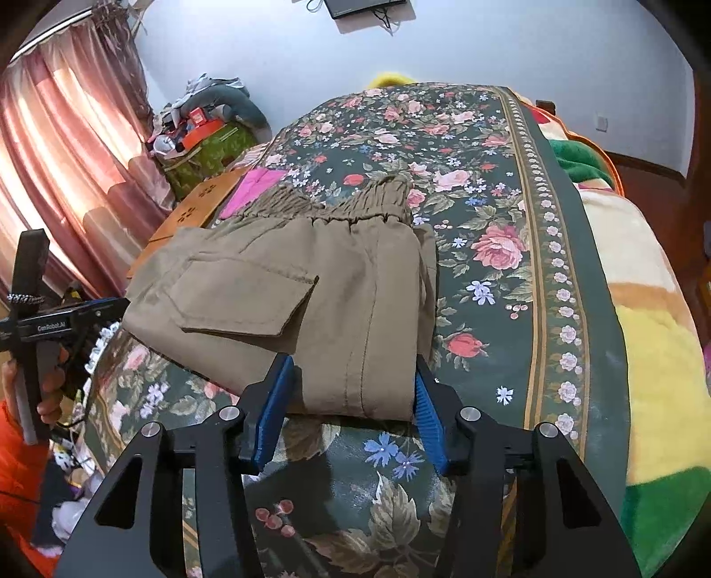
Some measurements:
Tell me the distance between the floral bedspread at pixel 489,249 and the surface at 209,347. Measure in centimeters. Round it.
about 22 cm
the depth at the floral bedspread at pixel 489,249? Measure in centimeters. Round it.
about 21 cm
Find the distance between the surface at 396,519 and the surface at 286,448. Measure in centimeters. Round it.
about 6 cm
